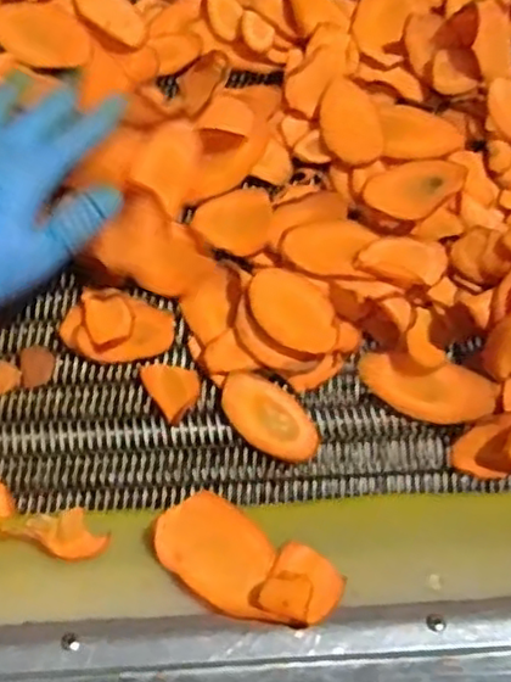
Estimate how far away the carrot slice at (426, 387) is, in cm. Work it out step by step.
Opposite edges: (359, 376), (496, 400)
Physical span ≈ 7.7 cm
Span in the image = √((496 − 359)² + (400 − 376)²) = 139 px
Focal length ≈ 760 px
Distance from the camera = focal length × physical span ÷ span in the image = 760 × 7.7 ÷ 139 = 42.1 cm
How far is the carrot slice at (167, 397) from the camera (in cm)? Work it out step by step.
Opposite edges: (143, 366), (180, 420)
Physical span ≈ 3.6 cm
Span in the image = √((180 − 143)² + (420 − 366)²) = 65 px
Distance from the camera = focal length × physical span ÷ span in the image = 760 × 3.6 ÷ 65 = 42.1 cm
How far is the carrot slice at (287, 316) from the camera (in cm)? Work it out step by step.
Opposite edges: (251, 277), (335, 345)
Physical span ≈ 6.0 cm
Span in the image = √((335 − 251)² + (345 − 277)²) = 108 px
Distance from the camera = focal length × physical span ÷ span in the image = 760 × 6.0 ÷ 108 = 42.2 cm
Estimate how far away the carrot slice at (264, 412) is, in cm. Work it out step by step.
Opposite edges: (222, 384), (317, 451)
Physical span ≈ 6.4 cm
Span in the image = √((317 − 222)² + (451 − 384)²) = 116 px
Distance from the camera = focal length × physical span ÷ span in the image = 760 × 6.4 ÷ 116 = 41.9 cm
